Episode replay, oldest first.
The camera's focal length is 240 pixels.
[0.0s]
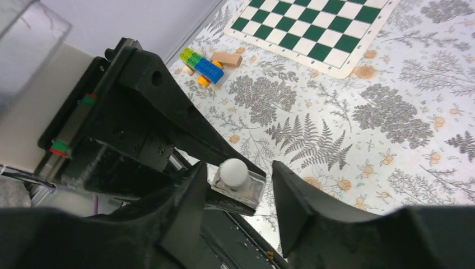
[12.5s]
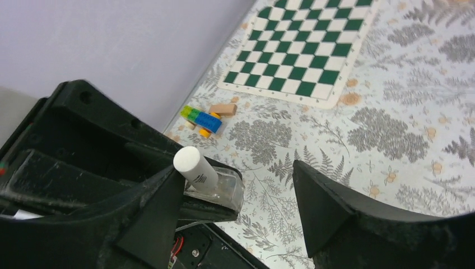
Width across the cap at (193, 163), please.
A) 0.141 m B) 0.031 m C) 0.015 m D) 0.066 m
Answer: C) 0.015 m
